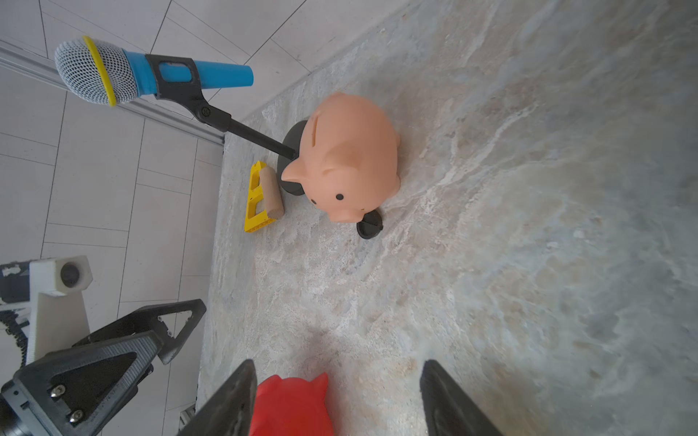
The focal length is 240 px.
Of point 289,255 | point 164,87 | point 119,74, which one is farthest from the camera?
point 289,255

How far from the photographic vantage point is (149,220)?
0.636 m

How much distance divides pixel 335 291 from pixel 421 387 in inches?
9.69

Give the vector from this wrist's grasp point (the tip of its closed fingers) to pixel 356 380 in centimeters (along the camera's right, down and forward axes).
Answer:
(2.2, 12.0, 20.4)

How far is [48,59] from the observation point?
0.482 m

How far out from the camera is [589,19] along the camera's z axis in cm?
19.0

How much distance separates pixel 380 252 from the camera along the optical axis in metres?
0.296

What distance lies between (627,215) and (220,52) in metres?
0.568

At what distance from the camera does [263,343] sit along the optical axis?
44.5 cm

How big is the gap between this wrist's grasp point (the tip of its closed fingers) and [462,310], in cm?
17.6

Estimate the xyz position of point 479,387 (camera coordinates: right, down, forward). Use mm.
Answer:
(123, 126, 211)

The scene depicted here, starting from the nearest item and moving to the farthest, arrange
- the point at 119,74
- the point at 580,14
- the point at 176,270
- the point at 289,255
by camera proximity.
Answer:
the point at 580,14
the point at 119,74
the point at 289,255
the point at 176,270

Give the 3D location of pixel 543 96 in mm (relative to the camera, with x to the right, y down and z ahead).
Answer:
(171, -105, 204)

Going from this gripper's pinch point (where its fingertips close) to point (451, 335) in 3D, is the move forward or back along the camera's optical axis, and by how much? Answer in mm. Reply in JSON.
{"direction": "forward", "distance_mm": 136}

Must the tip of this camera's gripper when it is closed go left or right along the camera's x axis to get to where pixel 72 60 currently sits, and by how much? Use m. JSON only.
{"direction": "left", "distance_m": 0.229}

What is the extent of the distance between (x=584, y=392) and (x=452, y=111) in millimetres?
240

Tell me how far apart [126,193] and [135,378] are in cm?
57.1

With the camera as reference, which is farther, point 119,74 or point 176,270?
point 176,270

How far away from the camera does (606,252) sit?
0.557ft

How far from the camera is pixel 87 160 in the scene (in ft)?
1.815

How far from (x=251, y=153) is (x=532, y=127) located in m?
0.515

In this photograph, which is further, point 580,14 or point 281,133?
point 281,133

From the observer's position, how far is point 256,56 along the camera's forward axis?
0.444 meters

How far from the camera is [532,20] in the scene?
21.5 centimetres

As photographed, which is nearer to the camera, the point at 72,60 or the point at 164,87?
the point at 72,60

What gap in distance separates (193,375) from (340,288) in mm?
645

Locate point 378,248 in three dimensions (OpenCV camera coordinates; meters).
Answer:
(0.049, 0.020, 0.297)
